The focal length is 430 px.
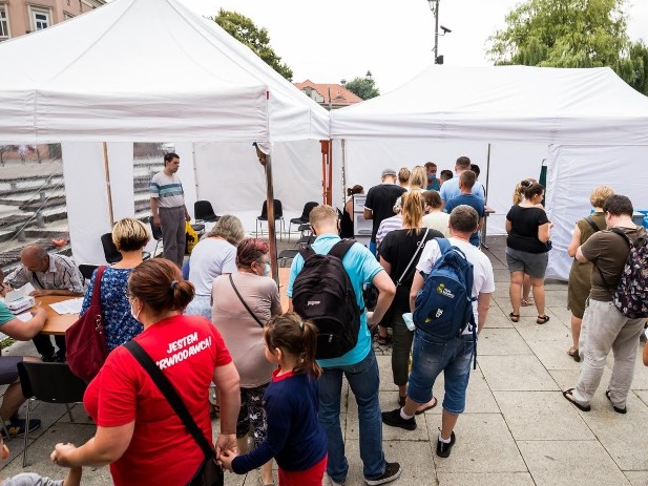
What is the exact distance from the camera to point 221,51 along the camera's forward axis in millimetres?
4110

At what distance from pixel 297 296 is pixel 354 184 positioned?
7.39 metres

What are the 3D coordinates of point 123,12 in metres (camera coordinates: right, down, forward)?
(-1.92, -2.24, 4.31)

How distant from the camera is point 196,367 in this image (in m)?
1.75

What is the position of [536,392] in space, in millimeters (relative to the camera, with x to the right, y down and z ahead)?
(1809, 1267, 3581)

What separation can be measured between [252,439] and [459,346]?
5.05 feet

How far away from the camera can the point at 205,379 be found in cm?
179

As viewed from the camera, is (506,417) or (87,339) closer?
(87,339)

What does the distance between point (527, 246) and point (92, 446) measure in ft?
14.2

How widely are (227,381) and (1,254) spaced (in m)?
4.44

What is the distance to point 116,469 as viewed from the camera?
1.73 metres

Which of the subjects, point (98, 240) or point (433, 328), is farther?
point (98, 240)

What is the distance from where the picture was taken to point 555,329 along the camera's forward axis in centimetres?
472

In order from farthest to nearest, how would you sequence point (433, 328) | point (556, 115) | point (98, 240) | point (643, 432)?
point (98, 240) → point (556, 115) → point (643, 432) → point (433, 328)

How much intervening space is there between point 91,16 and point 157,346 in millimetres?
4150

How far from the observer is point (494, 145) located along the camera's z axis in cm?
888

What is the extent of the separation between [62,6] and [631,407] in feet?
177

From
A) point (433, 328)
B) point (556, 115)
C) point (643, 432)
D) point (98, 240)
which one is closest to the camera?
point (433, 328)

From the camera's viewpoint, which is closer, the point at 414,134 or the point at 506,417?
the point at 506,417

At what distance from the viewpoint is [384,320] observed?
11.2 ft

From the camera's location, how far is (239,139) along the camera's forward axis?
3.29 metres

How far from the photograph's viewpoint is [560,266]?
20.4 feet

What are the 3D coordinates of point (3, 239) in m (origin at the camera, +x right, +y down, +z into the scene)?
(-3.49, -0.05, 5.11)
